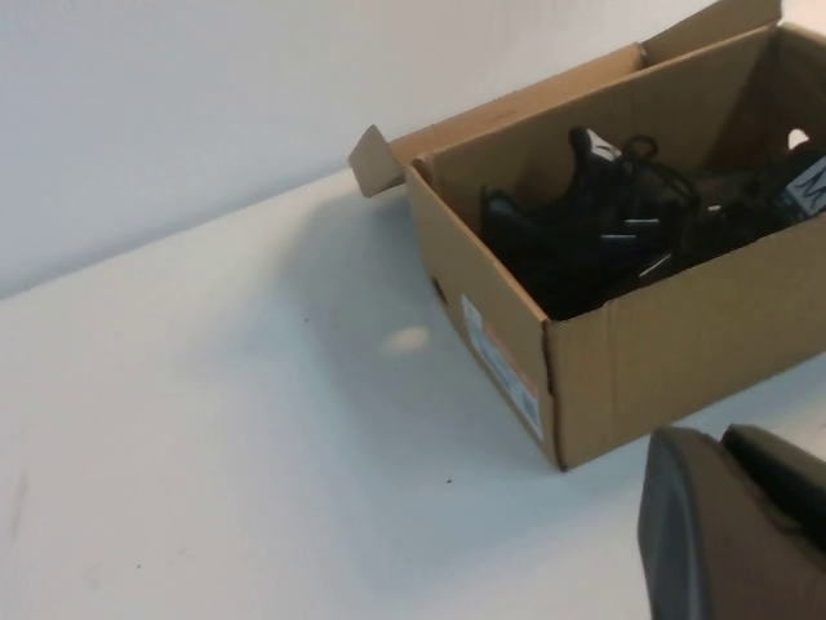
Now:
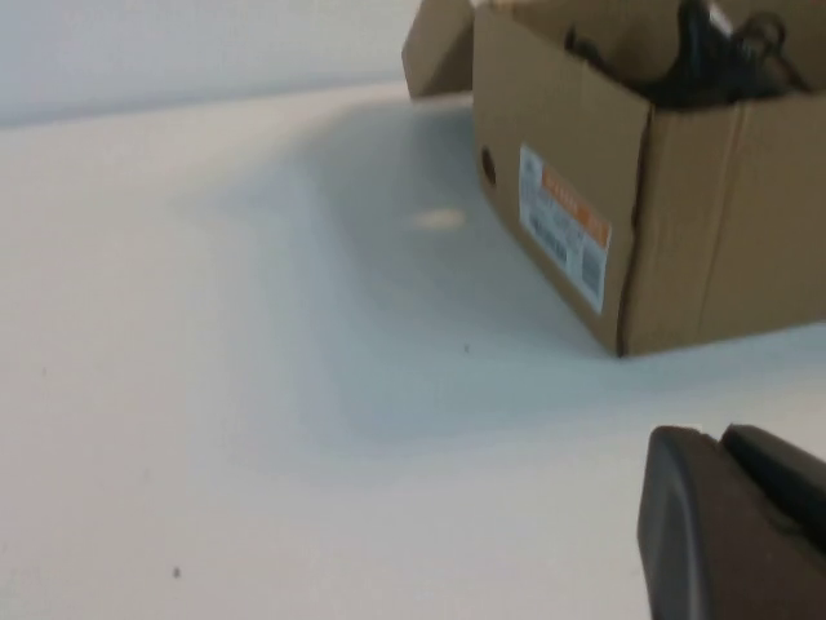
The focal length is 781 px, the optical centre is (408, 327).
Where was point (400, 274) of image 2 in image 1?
[385, 406]
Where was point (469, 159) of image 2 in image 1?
[424, 262]
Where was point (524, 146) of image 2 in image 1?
[464, 296]
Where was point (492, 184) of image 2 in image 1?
[445, 303]
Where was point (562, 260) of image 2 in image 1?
[508, 389]
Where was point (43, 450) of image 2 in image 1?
out of view
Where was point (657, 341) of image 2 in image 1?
[588, 453]
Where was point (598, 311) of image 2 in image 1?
[540, 438]
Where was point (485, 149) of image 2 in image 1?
[435, 278]
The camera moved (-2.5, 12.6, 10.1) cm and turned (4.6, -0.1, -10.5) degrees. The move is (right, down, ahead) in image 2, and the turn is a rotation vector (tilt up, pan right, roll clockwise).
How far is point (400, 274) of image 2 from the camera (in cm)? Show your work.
Same point in image 1: (385, 406)
Lens distortion: small
Without the rotation = (385, 406) rotated by (-4.6, 0.1, 10.5) degrees = (366, 464)
Disparity in y = 464 - 274 = 190 px
Pixels from centre = 464 - 327 = 137 px
Depth = (focal length * move down - pixels from centre * move ahead) / disparity = (781 * 12.6 - 137 * 10.1) / 190 = (9840.6 - 1383.7) / 190 = 8456.9 / 190 = 44.5 cm
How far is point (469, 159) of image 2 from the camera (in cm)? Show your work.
Same point in image 1: (424, 262)
Lens distortion: small
Without the rotation = (424, 262) rotated by (-4.6, 0.1, 10.5) degrees = (431, 329)
Disparity in y = 329 - 159 = 170 px
Pixels from centre = 329 - 327 = 2 px
Depth = (focal length * move down - pixels from centre * move ahead) / disparity = (781 * 12.6 - 2 * 10.1) / 170 = (9840.6 - 20.2) / 170 = 9820.4 / 170 = 57.8 cm
